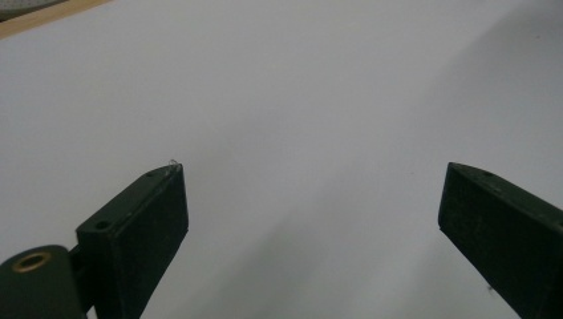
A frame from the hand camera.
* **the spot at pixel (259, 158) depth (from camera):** 0.178 metres.
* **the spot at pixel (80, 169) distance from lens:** 0.176 metres.
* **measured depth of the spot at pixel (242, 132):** 0.191 metres.
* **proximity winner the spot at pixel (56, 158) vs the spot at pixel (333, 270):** The spot at pixel (333, 270).
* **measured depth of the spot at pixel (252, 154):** 0.180 metres.
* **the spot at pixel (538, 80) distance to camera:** 0.215 metres.
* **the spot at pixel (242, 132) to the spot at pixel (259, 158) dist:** 0.025 metres.
